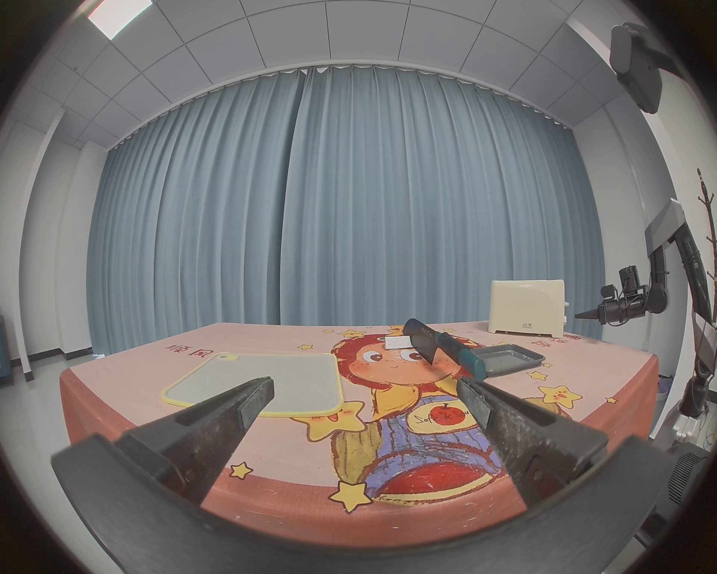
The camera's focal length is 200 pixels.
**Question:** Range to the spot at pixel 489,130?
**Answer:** It's about 118.6 centimetres away.

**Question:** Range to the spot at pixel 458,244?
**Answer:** It's about 121.6 centimetres away.

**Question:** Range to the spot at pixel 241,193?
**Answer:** It's about 113.9 centimetres away.

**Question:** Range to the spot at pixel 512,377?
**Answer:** It's about 24.3 centimetres away.

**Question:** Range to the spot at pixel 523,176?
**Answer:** It's about 118.1 centimetres away.

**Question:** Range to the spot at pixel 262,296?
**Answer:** It's about 112.5 centimetres away.

